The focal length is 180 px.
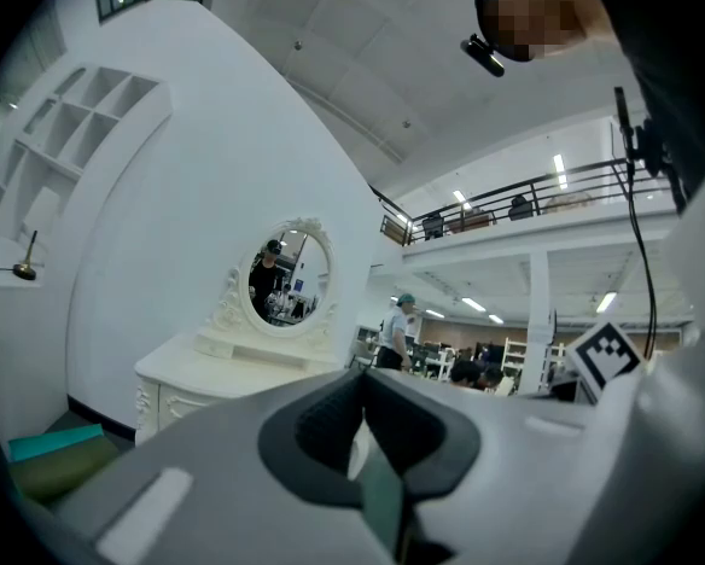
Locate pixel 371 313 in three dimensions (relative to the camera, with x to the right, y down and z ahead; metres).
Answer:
(0.448, 0.743, 4.327)

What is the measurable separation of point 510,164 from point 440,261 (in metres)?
2.87

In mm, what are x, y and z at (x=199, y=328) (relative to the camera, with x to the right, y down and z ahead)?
(-721, 221, 706)

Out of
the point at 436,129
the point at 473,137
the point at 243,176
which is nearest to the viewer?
the point at 243,176

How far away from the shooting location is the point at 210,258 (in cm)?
75.4

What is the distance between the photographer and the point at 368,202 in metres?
1.31

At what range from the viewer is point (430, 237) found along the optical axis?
10.826 feet

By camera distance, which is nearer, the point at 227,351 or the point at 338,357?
the point at 227,351

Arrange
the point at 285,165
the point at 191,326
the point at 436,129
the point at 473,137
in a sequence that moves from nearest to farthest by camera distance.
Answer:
the point at 191,326 → the point at 285,165 → the point at 473,137 → the point at 436,129

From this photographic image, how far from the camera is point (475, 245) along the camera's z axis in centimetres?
228.3

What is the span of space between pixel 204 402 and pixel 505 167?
5268 mm

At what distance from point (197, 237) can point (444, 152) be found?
174.40 inches

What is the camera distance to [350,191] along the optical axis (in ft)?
3.98

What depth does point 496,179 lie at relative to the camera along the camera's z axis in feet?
10.46

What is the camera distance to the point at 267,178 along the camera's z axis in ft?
2.98

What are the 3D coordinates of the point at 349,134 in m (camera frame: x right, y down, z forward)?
(-0.090, -3.597, 3.706)

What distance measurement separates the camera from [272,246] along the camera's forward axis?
94.5 cm

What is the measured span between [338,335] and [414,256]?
8.591ft

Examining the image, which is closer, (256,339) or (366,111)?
(256,339)

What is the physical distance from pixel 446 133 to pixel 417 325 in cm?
527.9

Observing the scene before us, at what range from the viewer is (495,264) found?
2.27 meters

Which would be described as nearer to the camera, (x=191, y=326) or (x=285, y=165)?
(x=191, y=326)

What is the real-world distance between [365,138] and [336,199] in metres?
3.94
